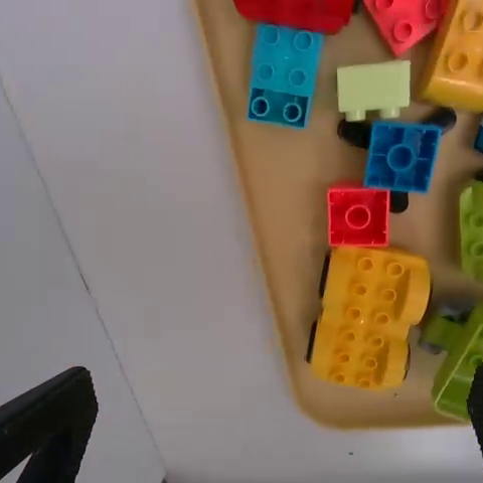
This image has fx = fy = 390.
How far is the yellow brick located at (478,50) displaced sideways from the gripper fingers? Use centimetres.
right 8.7 centimetres
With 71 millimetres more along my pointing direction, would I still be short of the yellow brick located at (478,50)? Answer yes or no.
yes
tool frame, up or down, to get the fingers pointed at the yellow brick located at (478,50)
up
